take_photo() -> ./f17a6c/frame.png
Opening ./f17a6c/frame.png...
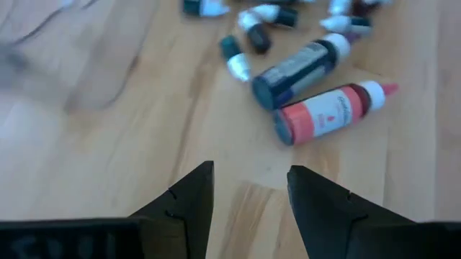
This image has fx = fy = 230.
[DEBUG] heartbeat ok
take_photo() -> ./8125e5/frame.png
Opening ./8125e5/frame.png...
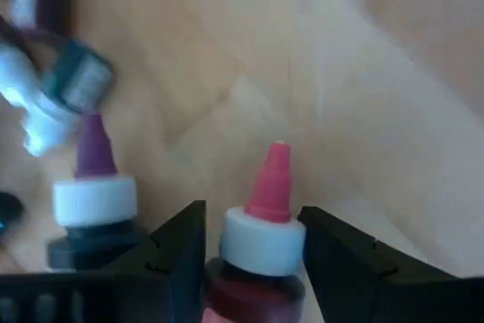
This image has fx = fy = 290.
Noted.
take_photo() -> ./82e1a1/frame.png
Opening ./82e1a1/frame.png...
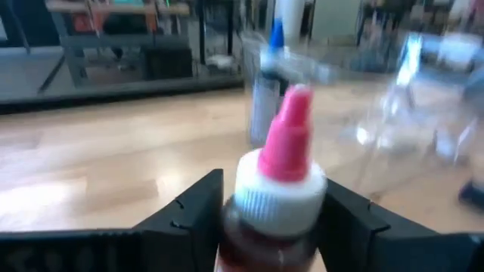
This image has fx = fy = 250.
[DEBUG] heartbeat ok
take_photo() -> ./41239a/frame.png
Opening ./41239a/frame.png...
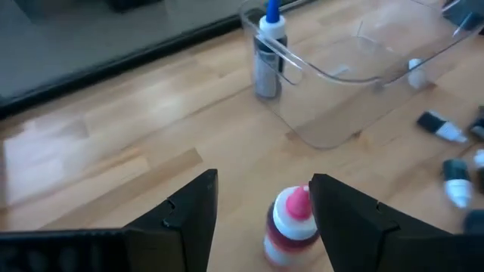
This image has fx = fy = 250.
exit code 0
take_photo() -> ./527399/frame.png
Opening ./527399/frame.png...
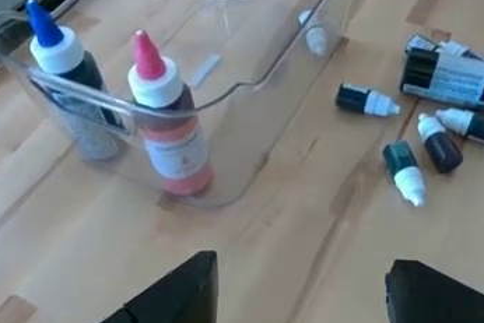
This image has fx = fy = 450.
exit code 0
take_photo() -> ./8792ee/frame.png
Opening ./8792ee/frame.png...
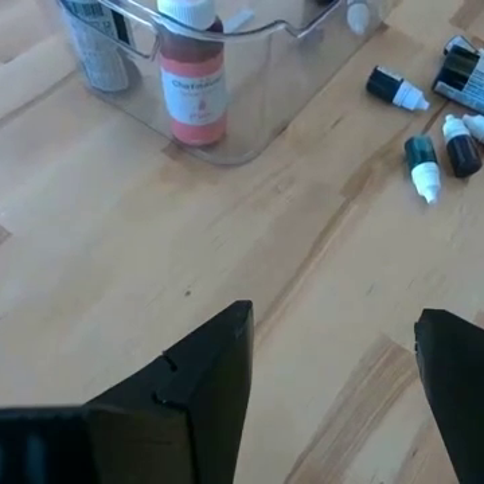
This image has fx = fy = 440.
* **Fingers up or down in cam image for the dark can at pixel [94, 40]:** Up
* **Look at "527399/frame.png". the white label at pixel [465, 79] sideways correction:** Right: 13.3 centimeters
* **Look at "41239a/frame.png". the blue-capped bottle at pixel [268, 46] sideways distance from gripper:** Right: 1.3 centimeters
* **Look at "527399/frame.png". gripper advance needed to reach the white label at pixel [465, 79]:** 23.9 centimeters
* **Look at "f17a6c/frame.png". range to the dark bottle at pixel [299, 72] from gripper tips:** 12.4 centimeters
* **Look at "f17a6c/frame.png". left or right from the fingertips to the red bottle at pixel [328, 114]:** Right
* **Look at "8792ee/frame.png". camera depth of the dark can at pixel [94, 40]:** 24.2 centimeters
